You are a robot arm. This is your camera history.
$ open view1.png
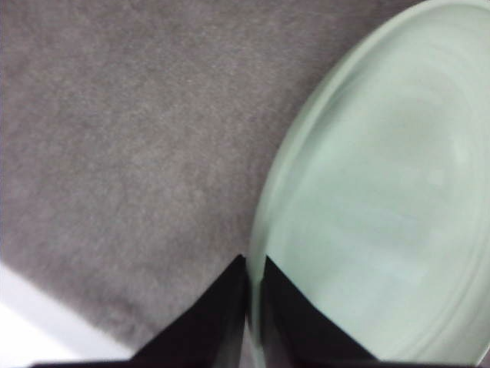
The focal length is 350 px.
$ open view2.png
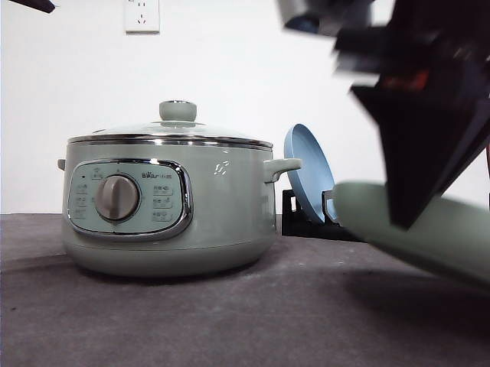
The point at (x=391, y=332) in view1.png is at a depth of 7.0 inches.
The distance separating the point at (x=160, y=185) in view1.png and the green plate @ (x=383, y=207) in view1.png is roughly 4.5 inches.
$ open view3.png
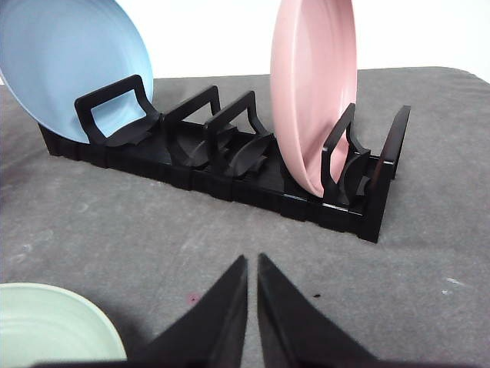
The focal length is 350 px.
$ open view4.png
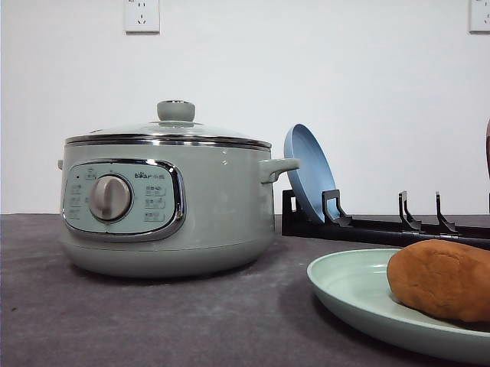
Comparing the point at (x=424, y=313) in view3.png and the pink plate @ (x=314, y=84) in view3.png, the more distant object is the pink plate @ (x=314, y=84) in view3.png.
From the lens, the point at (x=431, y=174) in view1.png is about 6.8 inches away.
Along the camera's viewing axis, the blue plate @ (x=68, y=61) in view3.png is 16.5 inches out.
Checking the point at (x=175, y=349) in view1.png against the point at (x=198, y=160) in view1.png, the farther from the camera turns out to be the point at (x=198, y=160) in view1.png.
